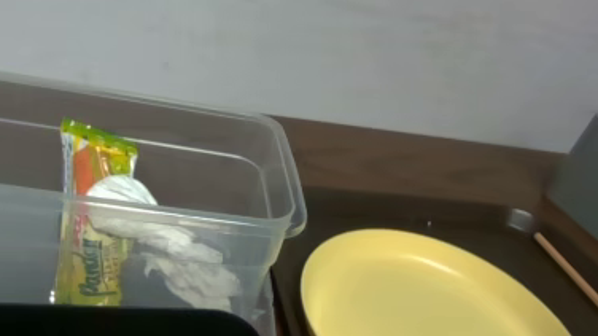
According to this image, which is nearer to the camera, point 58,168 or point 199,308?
point 199,308

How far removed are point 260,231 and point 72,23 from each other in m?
0.393

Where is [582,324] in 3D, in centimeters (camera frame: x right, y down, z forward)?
(21.3, 11.9, 41.9)

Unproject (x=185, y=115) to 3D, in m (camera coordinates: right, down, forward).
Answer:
(-0.078, -0.036, 0.346)

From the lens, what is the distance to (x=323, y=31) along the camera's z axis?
0.594 metres

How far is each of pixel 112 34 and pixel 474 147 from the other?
0.463 metres

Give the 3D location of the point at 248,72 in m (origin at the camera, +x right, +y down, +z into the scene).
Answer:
(-0.059, -0.109, 0.595)

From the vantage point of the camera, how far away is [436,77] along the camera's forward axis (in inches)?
25.81

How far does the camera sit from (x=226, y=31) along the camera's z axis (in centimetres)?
56.7

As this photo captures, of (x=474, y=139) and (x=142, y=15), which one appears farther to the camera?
(x=474, y=139)

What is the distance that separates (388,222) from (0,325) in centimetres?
33.2

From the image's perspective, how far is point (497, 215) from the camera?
1.739ft

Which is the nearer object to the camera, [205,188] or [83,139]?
[83,139]

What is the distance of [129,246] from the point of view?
0.250 m

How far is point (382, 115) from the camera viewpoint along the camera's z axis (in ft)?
2.179

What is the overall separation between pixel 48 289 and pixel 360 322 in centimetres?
19.8

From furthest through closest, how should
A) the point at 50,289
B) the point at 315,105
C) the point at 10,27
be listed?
1. the point at 315,105
2. the point at 10,27
3. the point at 50,289

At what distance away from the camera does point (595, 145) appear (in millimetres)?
569

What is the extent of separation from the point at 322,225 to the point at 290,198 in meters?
0.174

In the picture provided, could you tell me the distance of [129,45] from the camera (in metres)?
0.549

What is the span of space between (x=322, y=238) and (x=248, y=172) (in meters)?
0.097

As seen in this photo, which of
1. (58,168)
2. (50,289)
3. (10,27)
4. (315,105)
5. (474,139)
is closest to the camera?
(50,289)

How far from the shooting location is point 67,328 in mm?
244
